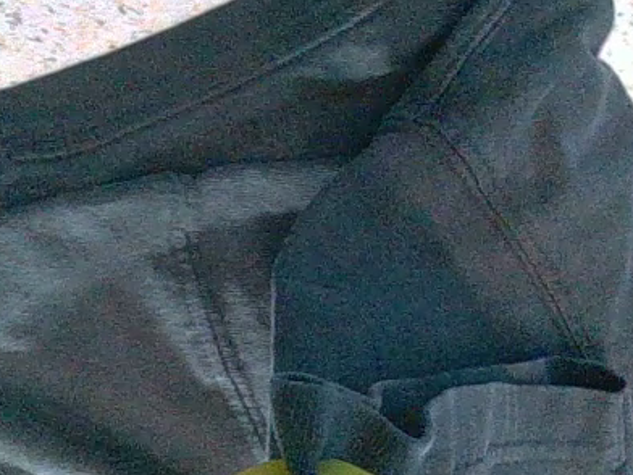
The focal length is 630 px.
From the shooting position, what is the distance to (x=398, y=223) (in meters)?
0.196

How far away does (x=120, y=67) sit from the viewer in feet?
0.582

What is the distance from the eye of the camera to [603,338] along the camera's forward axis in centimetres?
21.7

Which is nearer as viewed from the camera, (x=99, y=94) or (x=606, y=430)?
(x=99, y=94)

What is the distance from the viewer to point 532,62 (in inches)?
8.33

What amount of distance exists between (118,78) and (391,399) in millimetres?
120

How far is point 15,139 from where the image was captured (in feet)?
0.553

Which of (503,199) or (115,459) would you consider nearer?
(115,459)

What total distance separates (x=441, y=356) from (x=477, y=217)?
0.045 meters

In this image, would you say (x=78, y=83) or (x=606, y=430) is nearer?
(x=78, y=83)

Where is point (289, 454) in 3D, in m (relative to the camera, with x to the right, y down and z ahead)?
(-0.004, 0.030, 0.085)

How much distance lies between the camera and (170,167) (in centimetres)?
18.3

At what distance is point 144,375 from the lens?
18.4 centimetres

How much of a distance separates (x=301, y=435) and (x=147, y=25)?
136mm

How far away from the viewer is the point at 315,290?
7.29 inches

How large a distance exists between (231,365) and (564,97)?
14.2cm

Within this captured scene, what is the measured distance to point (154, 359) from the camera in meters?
0.185

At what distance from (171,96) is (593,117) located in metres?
0.144

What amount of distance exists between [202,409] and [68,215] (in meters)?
0.070

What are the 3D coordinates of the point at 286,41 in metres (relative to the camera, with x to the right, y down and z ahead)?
(-0.009, -0.059, 0.193)

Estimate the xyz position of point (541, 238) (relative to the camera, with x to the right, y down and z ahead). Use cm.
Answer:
(7.3, 0.0, 20.6)
